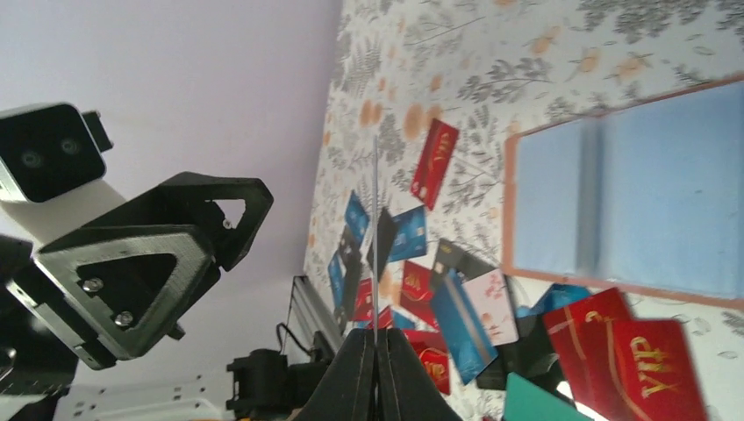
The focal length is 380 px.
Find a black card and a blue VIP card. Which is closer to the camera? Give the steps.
Black card: pixel (386, 223), depth ≈ 47.4 cm
Blue VIP card: pixel (474, 353), depth ≈ 30.9 cm
Compare the depths: 30.9 < 47.4
Closer to the camera: blue VIP card
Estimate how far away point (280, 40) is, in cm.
71.2
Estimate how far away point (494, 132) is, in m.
0.313
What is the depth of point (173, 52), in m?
0.647
